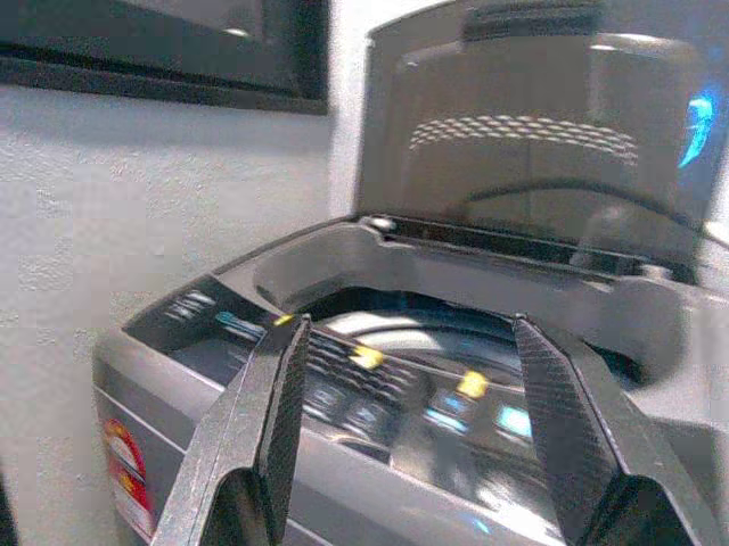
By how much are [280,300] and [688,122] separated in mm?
469

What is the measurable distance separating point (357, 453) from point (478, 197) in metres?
0.449

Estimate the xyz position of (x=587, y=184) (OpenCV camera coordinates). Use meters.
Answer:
(0.261, -0.097, 0.540)

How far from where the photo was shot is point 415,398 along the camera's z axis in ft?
0.941

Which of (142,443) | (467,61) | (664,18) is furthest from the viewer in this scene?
(467,61)

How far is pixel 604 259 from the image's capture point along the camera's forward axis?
529 millimetres

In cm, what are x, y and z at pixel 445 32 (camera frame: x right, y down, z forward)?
(10.5, -30.6, 59.7)

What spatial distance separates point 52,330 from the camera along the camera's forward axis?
48.8 cm

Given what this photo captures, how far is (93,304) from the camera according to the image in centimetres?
52.0

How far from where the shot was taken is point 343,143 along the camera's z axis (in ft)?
2.756

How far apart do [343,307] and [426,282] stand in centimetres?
11.9

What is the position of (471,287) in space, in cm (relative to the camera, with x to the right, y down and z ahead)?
(13.9, 2.6, 60.5)

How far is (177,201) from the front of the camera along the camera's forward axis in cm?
58.8

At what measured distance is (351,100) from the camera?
845mm

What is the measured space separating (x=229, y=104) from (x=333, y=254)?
253 mm

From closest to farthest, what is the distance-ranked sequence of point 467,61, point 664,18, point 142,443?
1. point 142,443
2. point 664,18
3. point 467,61

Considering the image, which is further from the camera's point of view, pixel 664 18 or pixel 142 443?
pixel 664 18

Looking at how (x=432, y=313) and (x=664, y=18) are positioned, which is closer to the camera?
(x=664, y=18)

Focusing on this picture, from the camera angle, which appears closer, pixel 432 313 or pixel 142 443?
pixel 142 443

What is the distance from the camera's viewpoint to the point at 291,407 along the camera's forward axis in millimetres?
85

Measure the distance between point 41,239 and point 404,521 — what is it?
17.67 inches

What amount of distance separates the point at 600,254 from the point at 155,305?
0.477 meters

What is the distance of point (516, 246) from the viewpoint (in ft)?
1.918
